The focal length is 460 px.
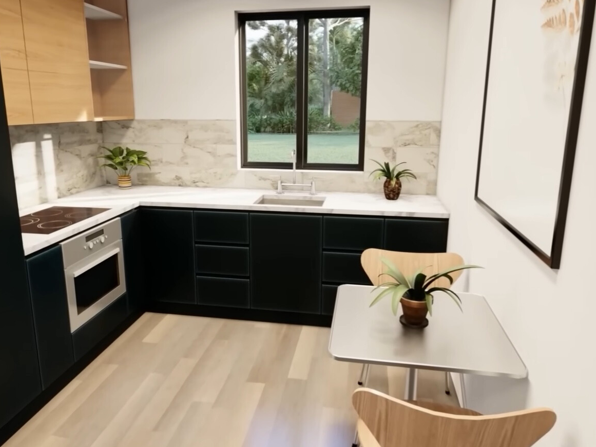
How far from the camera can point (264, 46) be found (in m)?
3.62

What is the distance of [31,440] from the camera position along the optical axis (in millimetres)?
2205

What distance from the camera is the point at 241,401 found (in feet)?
8.26

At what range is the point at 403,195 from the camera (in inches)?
138

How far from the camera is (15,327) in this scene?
2.14m

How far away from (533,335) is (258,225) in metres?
2.02

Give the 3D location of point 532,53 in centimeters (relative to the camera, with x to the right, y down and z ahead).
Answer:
(77, -56, 153)

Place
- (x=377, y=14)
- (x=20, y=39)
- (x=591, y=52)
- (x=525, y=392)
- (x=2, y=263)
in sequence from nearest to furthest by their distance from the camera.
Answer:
(x=591, y=52)
(x=525, y=392)
(x=2, y=263)
(x=20, y=39)
(x=377, y=14)

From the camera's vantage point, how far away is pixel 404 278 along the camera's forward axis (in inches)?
67.3

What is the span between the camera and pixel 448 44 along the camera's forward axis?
3.18 m

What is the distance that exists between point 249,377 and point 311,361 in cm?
42

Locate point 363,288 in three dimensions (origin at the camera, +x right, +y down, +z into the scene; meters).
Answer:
(0.29, 0.29, 2.08)

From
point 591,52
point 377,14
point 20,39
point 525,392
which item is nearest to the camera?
point 591,52

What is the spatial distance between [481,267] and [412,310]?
0.45 meters

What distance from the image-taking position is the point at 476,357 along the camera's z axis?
5.00 feet

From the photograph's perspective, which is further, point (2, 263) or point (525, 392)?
point (2, 263)

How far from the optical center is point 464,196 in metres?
2.54

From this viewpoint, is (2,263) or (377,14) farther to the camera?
(377,14)

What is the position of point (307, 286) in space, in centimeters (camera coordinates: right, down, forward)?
(6, 44, 326)

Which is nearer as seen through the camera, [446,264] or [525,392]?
[525,392]

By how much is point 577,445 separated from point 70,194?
11.0 feet

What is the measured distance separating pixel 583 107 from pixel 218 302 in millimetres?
2726

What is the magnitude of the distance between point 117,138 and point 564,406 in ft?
11.7
